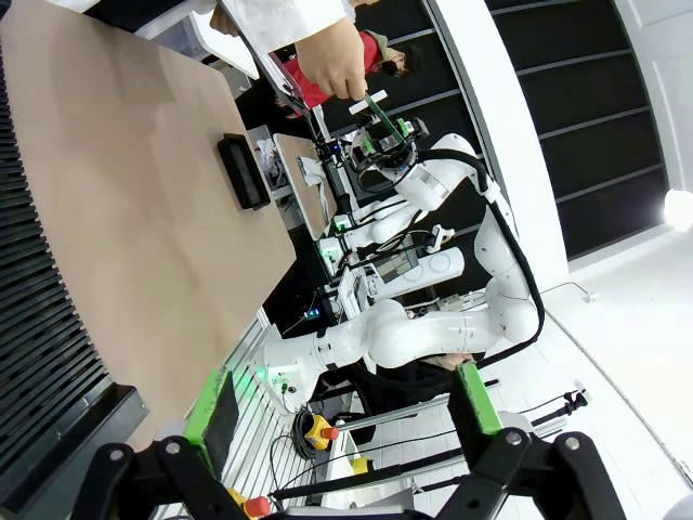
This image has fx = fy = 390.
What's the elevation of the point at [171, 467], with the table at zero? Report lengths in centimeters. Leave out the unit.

23.8

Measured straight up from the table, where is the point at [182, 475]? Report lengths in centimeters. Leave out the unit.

24.1

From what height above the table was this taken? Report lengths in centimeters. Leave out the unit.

31.9

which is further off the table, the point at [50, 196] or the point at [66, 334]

point at [66, 334]

